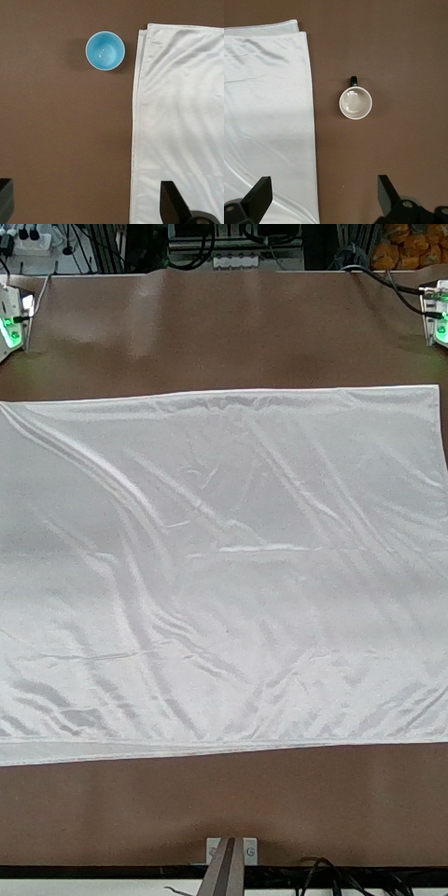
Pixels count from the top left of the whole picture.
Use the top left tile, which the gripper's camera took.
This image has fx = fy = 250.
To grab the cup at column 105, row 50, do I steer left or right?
Right

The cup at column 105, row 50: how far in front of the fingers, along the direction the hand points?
16.6 in

